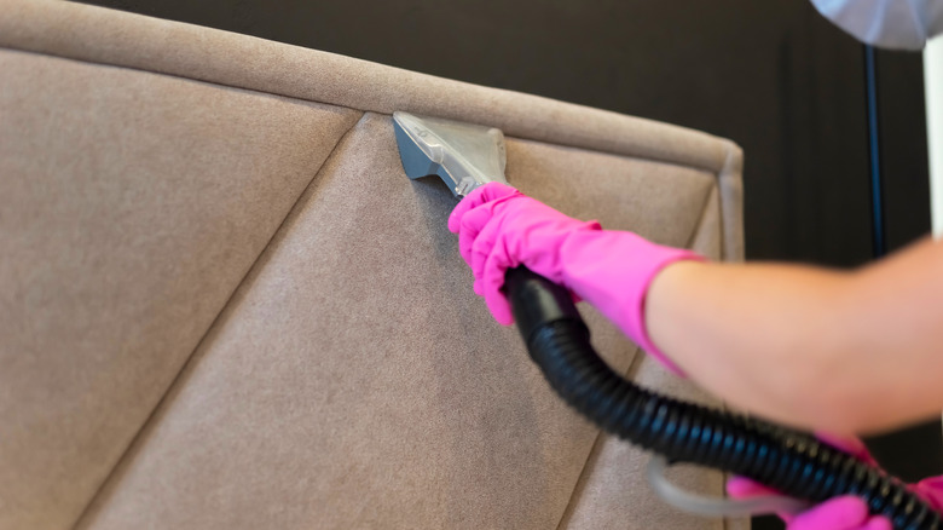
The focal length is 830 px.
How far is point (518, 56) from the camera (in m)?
1.125
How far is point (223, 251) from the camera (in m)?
0.785
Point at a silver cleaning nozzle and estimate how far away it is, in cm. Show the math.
Pixel: (450, 151)
Endpoints: (397, 136), (503, 167)
Size in pixels = sqrt((503 - 397)^2 + (167 - 136)^2) = 110 px
Actual size ≈ 11.4 cm
Depth = focal length * actual size / size in pixels = 830 * 11.4 / 110 = 86.0 cm
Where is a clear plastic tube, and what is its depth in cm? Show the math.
Pixel: (715, 502)
Endpoints: (648, 482), (806, 508)
Size in pixels = sqrt((806 - 648)^2 + (508 - 482)^2) = 160 px
Actual size ≈ 11.4 cm
Depth = focal length * actual size / size in pixels = 830 * 11.4 / 160 = 59.1 cm
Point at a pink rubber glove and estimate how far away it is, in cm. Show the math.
Pixel: (560, 255)
Endpoints: (451, 217), (647, 289)
Size in pixels = sqrt((647 - 451)^2 + (289 - 217)^2) = 209 px
Actual size ≈ 16.9 cm
Depth = focal length * actual size / size in pixels = 830 * 16.9 / 209 = 67.1 cm
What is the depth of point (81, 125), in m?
0.726
